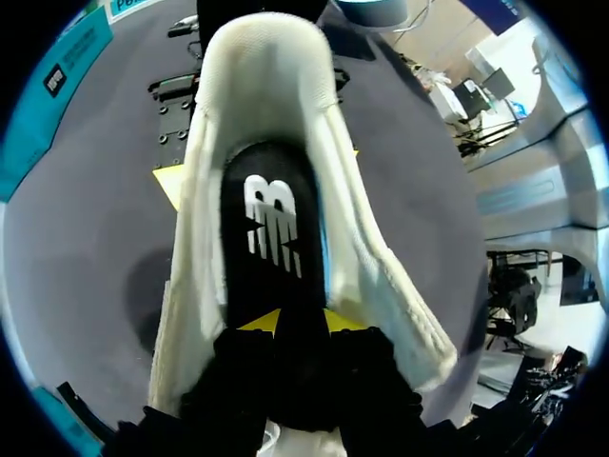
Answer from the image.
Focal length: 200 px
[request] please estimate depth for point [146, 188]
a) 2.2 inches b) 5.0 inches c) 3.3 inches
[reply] b)
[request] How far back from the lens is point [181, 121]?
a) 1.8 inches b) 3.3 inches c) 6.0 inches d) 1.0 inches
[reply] b)
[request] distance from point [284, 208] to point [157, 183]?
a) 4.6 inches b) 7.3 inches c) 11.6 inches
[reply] a)
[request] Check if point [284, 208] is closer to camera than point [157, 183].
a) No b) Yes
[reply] b)
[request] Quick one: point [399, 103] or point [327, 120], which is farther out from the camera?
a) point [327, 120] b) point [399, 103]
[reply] b)
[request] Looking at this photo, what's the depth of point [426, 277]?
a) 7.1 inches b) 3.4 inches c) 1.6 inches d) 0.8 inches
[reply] a)
